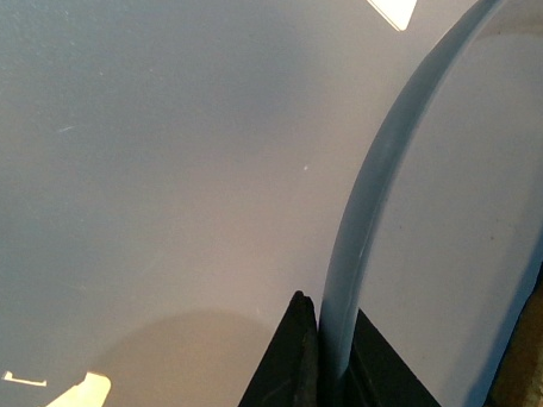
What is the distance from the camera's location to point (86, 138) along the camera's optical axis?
12.07 inches

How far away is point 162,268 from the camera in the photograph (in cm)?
33.9

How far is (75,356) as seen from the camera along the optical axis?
30.4 cm

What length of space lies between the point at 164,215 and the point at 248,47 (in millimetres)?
151

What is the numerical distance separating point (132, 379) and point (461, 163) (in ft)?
0.92

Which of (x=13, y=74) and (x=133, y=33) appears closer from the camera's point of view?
(x=13, y=74)

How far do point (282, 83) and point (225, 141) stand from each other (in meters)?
0.07

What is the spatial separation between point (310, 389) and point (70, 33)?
29.6cm

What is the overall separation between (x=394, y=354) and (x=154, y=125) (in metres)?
0.29

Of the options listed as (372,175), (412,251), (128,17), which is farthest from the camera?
(128,17)

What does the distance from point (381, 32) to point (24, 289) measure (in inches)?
14.99

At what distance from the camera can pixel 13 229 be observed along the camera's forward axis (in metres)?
0.28

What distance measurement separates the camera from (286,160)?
15.76 inches

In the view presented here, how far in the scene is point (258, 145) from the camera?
38.5cm

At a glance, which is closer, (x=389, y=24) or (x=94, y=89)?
(x=94, y=89)

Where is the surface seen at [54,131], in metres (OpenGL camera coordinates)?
(-0.135, 0.045, -0.295)

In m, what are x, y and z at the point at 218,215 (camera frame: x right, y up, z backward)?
(-0.040, -0.010, -0.364)

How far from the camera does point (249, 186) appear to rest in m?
0.38

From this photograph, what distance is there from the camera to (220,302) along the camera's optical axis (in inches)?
14.36

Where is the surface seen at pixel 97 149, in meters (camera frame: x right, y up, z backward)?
(-0.114, 0.035, -0.311)

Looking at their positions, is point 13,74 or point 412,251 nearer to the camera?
point 412,251

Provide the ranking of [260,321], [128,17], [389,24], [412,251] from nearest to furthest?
[412,251], [128,17], [260,321], [389,24]

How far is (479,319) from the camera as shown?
5.39 inches
